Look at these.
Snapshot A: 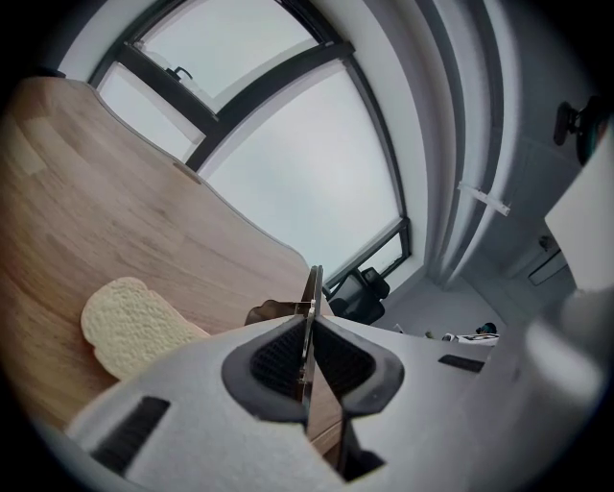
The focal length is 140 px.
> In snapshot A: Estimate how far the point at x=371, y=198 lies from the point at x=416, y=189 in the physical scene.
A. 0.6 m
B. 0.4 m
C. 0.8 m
B
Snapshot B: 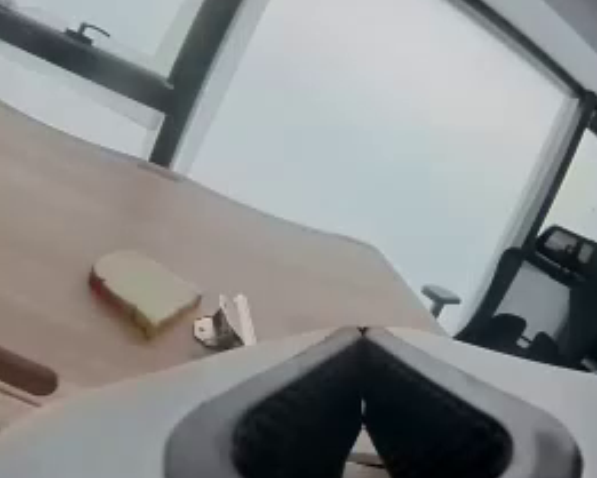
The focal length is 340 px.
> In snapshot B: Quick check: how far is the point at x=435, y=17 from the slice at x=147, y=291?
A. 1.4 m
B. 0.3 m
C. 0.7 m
A
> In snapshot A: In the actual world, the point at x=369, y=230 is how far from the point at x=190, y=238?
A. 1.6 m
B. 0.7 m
A
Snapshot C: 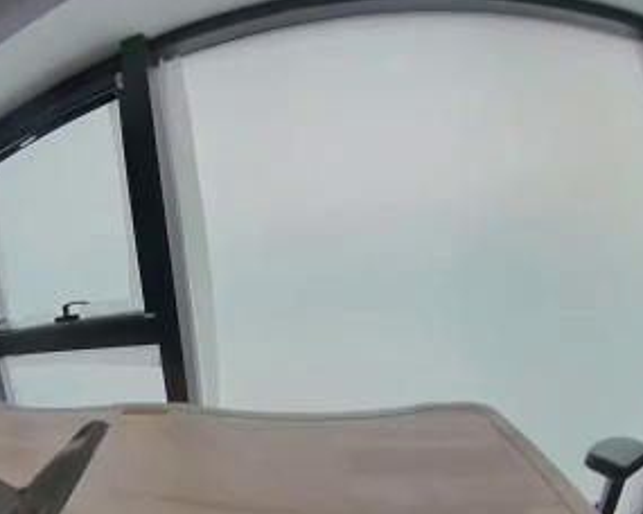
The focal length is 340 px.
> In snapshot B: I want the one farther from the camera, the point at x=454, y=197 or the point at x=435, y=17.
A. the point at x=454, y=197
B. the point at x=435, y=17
A
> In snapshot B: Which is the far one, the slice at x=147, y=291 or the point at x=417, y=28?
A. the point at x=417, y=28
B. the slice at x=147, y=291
A
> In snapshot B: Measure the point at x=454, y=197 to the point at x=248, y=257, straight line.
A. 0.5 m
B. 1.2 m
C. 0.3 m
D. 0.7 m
B
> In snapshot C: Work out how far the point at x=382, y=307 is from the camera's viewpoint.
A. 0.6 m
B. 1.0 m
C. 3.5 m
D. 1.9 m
B
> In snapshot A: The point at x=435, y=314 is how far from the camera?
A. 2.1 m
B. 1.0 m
A
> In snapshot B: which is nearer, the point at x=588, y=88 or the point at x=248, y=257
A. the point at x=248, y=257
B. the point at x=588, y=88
A
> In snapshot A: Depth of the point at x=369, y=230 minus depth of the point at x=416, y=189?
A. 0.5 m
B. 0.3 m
A
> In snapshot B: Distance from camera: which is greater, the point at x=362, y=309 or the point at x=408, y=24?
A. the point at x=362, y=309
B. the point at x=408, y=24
B
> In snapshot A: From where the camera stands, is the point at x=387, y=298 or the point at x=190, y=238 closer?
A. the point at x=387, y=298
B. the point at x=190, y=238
B
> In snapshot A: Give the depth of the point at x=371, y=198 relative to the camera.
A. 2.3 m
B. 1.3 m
B
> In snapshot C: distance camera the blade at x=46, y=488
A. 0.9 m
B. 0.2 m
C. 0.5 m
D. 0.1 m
D
